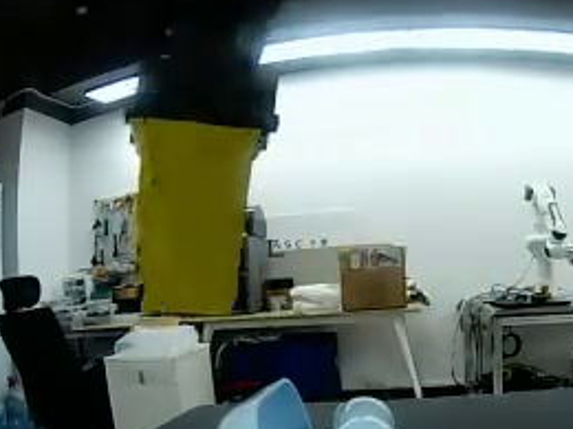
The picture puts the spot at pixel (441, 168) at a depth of 3.02 m.
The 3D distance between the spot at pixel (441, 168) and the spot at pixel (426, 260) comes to 0.64 m.
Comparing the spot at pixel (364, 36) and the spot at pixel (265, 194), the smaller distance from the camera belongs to the spot at pixel (364, 36).
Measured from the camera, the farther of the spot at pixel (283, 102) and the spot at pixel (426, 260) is the spot at pixel (283, 102).
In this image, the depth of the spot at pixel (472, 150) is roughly 2.98 m.
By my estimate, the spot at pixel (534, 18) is 2.62 m from the camera.
